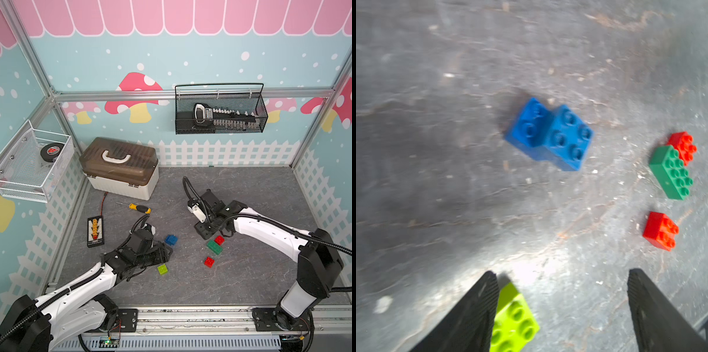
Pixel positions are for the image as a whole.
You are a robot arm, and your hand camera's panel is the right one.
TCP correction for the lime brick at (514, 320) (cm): left 3.0 and down 5.0
